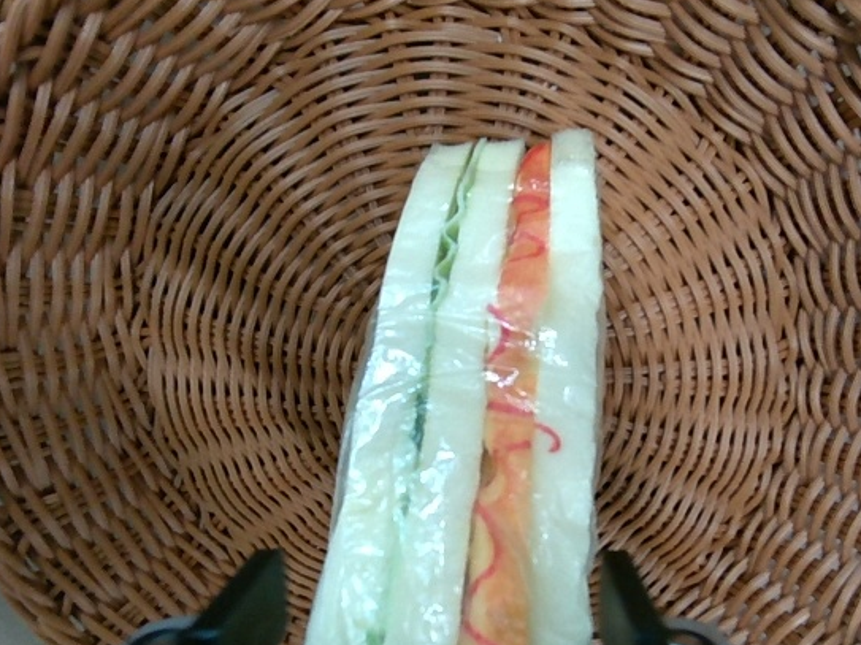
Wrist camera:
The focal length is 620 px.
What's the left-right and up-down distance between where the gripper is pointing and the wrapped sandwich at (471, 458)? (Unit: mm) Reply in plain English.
In the wrist camera view, aligning the jaws with the wrapped sandwich at (471, 458) takes a move of 8 mm right and 42 mm up.
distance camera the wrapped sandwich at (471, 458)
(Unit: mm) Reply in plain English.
From where the picture was taken, the wrapped sandwich at (471, 458) is about 119 mm away.
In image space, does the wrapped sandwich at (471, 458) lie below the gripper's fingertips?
No.
